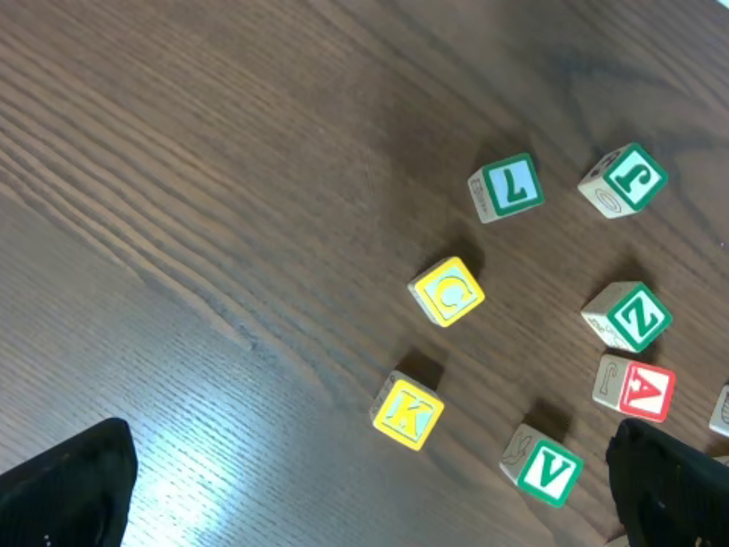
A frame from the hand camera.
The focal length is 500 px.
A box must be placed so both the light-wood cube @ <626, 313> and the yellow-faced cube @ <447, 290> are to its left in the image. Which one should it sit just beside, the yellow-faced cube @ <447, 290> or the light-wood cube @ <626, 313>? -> The light-wood cube.
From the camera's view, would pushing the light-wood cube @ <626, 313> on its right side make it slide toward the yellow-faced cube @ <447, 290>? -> Yes.
